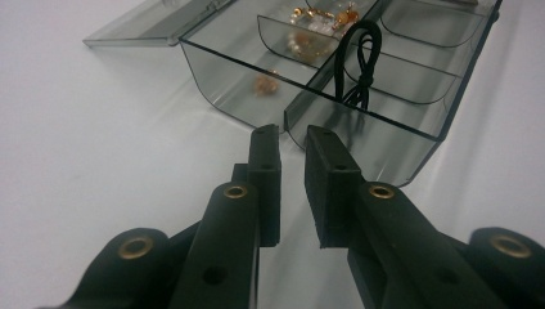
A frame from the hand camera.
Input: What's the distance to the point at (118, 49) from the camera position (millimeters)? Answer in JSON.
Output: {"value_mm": 213}
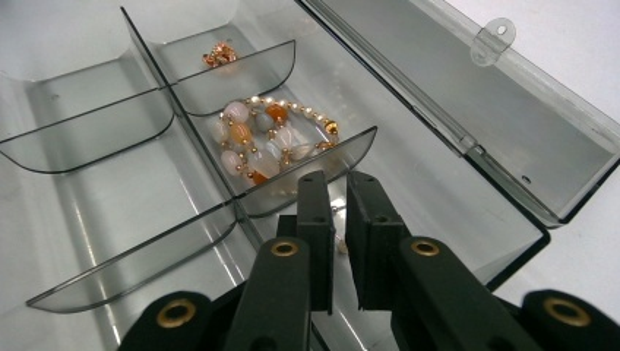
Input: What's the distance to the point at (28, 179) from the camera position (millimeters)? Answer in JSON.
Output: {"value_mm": 126}
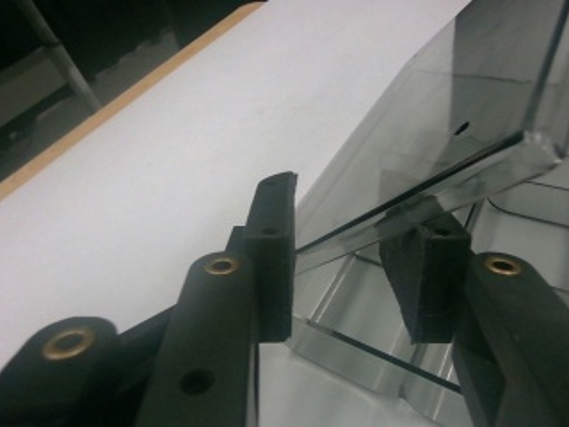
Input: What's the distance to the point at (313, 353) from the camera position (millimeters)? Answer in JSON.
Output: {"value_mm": 165}
